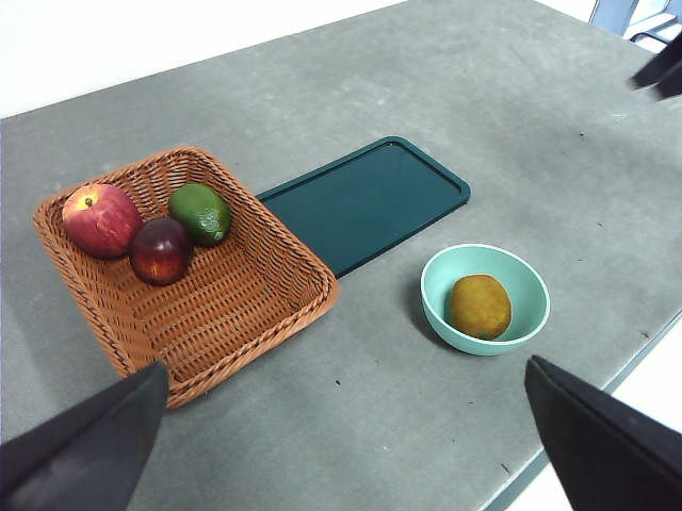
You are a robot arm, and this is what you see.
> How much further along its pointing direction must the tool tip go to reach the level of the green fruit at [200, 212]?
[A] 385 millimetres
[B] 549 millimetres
A
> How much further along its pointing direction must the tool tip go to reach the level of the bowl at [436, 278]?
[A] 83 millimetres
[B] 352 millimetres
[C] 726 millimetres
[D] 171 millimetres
B
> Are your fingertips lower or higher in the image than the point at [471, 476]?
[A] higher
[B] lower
A
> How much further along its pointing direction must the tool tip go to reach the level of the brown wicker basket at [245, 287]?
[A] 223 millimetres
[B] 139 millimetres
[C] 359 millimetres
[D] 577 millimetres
C
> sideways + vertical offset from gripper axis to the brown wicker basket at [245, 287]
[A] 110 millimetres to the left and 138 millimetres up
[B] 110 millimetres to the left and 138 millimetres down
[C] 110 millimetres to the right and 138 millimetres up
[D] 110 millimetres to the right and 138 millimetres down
B
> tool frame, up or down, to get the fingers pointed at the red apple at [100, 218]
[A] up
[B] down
B
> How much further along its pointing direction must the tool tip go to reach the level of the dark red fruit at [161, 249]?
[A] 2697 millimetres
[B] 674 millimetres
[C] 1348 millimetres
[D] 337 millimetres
D
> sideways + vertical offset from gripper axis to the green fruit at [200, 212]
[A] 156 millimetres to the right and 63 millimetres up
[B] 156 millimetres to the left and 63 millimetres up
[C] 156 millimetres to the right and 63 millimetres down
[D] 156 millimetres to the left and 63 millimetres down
D
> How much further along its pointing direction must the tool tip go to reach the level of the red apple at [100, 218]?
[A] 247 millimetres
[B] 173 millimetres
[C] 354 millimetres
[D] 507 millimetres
C
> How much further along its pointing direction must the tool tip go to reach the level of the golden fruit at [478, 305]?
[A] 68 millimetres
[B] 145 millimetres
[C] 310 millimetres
C
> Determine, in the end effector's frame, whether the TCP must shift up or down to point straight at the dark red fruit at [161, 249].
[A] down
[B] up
A
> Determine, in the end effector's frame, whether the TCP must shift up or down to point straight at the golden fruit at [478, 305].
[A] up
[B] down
B
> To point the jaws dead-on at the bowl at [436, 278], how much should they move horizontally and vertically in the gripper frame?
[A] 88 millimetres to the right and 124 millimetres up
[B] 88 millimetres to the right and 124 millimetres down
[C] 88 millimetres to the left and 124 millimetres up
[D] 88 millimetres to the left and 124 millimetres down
B
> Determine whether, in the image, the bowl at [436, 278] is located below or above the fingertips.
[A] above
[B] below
A
